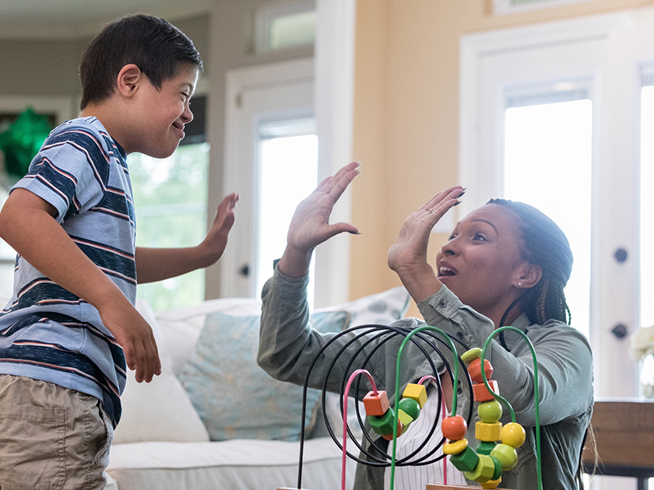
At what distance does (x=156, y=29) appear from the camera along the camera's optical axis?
1292 mm

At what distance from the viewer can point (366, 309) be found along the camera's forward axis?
2755 millimetres

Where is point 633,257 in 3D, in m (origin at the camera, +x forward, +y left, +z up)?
(3.70, -1.32, -0.05)

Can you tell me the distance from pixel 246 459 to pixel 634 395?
2.08 meters

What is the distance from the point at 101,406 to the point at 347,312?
61.8 inches

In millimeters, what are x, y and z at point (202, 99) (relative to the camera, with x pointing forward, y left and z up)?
(5831, 863, 1008)

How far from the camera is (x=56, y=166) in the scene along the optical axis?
1140 mm

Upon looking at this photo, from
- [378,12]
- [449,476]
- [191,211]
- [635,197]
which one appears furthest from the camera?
[191,211]

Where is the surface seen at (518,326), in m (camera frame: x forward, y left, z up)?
(1.47, -0.33, -0.14)

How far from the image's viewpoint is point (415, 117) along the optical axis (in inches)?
172

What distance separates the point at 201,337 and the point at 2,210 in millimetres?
1677

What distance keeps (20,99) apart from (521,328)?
592 centimetres

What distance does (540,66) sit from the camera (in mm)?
4037

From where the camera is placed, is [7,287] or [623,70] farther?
[7,287]

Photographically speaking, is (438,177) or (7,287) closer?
(438,177)

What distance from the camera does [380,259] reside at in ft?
14.5

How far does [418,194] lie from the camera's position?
434 centimetres

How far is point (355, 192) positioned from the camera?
422 cm

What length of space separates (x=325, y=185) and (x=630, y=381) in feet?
9.31

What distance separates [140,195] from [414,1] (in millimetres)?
2849

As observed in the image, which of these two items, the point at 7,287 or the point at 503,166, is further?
the point at 7,287

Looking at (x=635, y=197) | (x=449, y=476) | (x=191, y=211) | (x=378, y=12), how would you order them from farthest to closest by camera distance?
(x=191, y=211) > (x=378, y=12) > (x=635, y=197) > (x=449, y=476)

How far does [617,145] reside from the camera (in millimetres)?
3770
